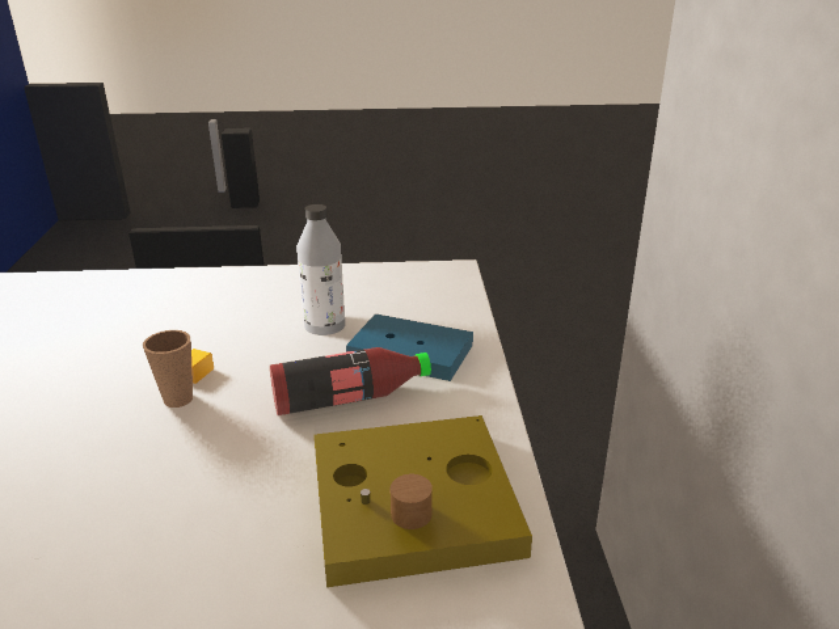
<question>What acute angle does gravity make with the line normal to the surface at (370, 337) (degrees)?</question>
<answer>0°</answer>
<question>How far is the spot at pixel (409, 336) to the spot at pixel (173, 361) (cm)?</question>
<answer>32.3 cm</answer>
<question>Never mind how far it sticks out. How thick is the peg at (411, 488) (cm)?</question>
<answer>4.1 cm</answer>
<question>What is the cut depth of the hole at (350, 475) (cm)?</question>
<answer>1.6 cm</answer>
